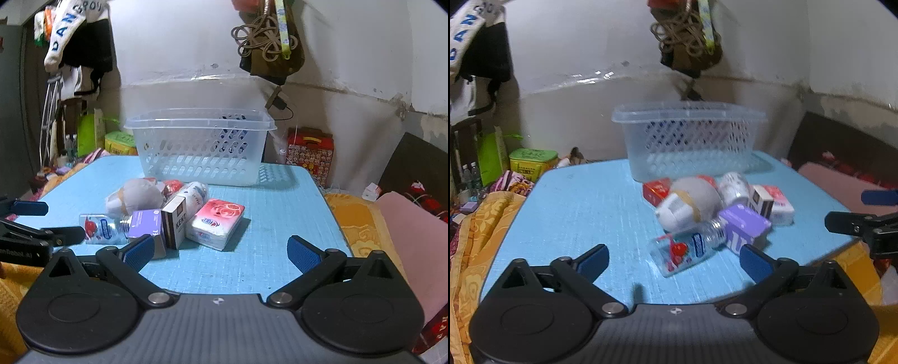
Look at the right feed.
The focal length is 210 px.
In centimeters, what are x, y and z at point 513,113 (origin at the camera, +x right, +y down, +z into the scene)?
(-91.7, -49.0, 85.3)

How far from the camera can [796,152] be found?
1.204 meters

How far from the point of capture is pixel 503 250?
21.2 centimetres

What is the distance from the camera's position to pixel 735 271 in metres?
0.207

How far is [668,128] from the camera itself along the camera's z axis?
322mm

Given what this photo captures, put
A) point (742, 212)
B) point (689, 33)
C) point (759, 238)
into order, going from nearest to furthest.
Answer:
point (759, 238) → point (742, 212) → point (689, 33)

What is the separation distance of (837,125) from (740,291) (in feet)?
4.145

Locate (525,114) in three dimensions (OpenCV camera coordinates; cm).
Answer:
(-83.0, -47.4, 88.2)

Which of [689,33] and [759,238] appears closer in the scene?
[759,238]

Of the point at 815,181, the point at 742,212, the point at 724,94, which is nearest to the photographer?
the point at 742,212

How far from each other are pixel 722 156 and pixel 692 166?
0.061 m

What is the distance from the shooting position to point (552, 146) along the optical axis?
3.321 feet

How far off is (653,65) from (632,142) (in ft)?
2.772

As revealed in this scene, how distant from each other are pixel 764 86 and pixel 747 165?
0.989 metres

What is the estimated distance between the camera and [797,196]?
0.345 m

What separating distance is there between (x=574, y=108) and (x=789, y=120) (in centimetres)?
134.3

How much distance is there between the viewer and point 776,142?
50.22 inches

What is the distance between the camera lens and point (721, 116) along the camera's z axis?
0.324m

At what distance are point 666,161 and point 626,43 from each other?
90.2cm

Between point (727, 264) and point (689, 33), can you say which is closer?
point (727, 264)

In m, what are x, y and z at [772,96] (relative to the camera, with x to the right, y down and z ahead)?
(0.623, -0.652, 1.104)

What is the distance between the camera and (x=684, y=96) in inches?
40.14

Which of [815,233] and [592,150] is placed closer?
[815,233]
